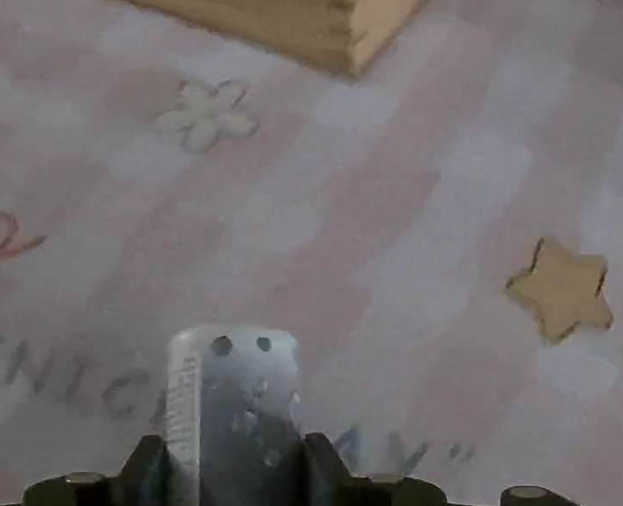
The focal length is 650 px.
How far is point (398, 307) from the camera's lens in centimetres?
19.4

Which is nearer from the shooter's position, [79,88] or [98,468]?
[98,468]

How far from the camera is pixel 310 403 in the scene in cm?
18.0

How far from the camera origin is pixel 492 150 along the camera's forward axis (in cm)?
22.2

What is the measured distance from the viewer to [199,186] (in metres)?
0.22

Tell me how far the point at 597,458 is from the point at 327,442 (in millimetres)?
92

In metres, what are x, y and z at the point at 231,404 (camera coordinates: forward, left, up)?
(0.125, 0.016, -0.030)

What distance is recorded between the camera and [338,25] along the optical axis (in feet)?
0.72

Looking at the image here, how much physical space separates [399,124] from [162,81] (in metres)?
0.10

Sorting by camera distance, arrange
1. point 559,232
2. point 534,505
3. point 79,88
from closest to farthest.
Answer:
point 534,505, point 559,232, point 79,88

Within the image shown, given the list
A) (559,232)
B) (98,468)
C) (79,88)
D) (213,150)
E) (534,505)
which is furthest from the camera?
(79,88)

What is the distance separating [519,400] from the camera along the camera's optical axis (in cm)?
17.7

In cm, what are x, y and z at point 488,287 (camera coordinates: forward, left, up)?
(19.5, -5.5, -1.0)

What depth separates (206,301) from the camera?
0.650 feet

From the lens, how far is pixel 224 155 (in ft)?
0.74

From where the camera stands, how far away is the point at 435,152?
22.2cm

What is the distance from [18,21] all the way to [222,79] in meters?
0.12

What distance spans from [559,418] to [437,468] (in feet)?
0.13

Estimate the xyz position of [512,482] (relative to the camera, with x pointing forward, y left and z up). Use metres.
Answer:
(0.165, -0.056, -0.062)

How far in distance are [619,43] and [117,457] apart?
9.96 inches

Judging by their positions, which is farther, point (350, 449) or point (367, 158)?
point (367, 158)

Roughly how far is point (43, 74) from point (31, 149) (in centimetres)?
4.4
